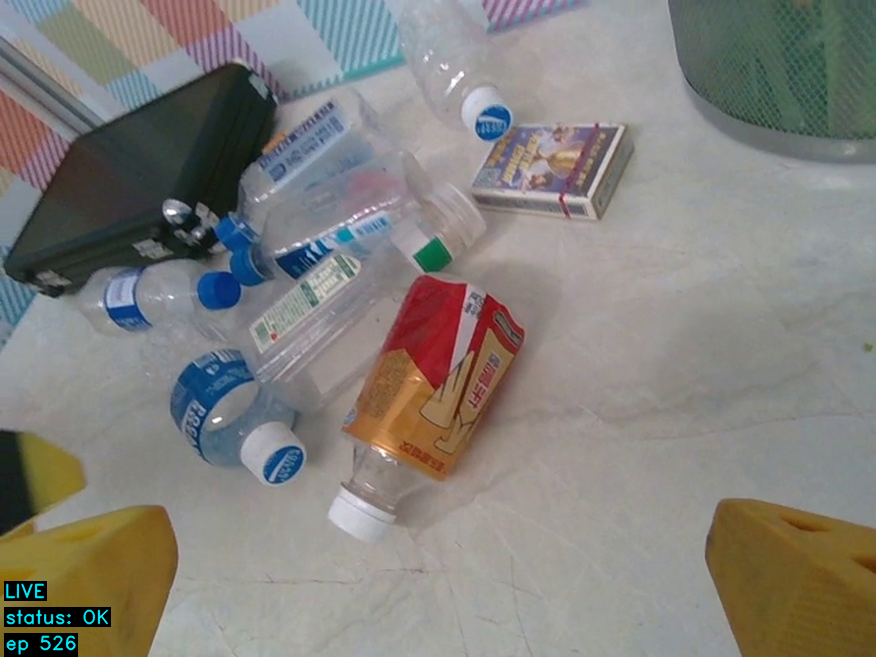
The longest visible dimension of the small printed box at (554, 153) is 4 inches.
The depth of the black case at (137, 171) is 20 inches.
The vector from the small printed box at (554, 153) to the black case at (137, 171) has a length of 16 inches.
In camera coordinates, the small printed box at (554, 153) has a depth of 13 inches.
